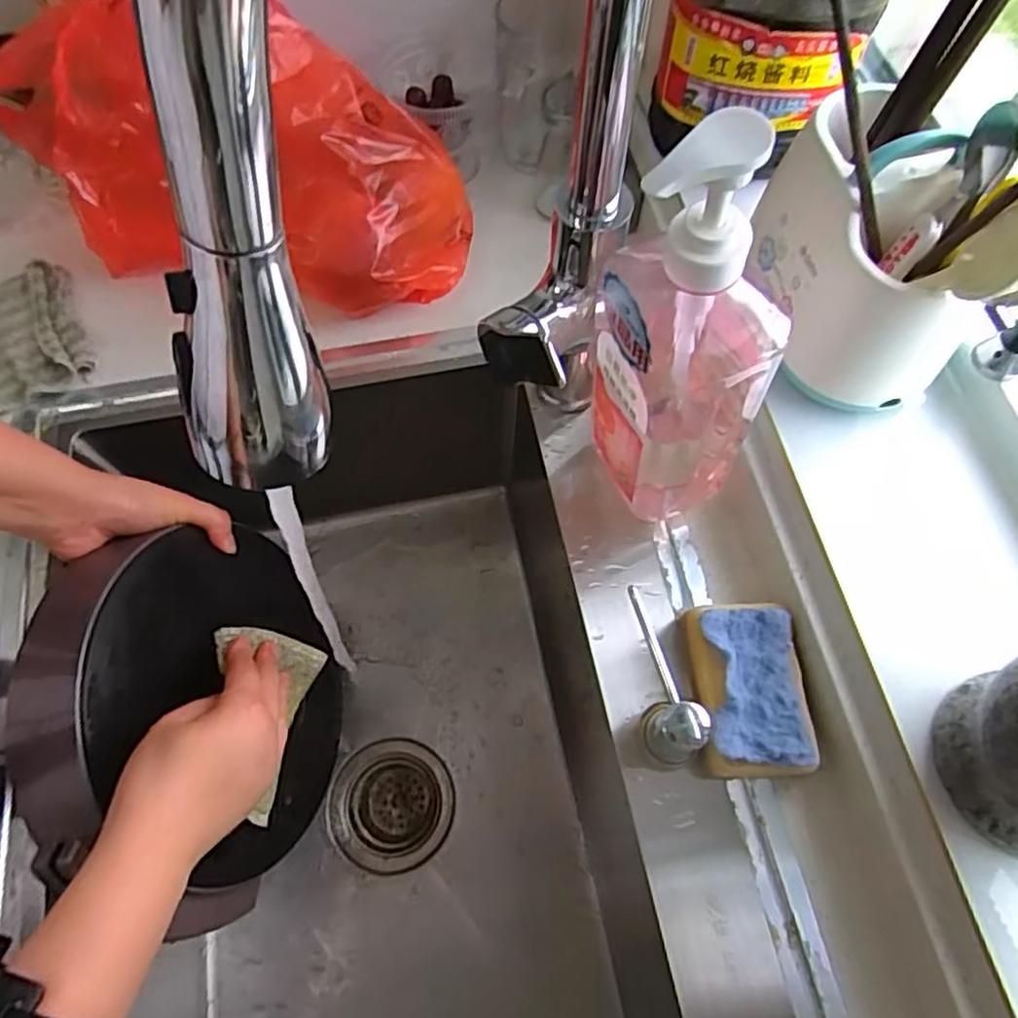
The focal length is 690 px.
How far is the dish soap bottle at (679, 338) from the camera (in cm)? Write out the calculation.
Edge pixels: (692, 130), (692, 507)
True size ≈ 20.8 cm
Size in pixels = 507 − 130 = 377 px
Distance from the camera = focal length × true size ÷ size in pixels = 690 × 20.8 ÷ 377 = 38.1 cm
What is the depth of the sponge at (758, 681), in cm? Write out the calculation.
Edge pixels: (735, 604), (765, 779)
True size ≈ 10.9 cm
Size in pixels = √((765 − 735)² + (779 − 604)²) = 178 px
Distance from the camera = focal length × true size ÷ size in pixels = 690 × 10.9 ÷ 178 = 42.3 cm
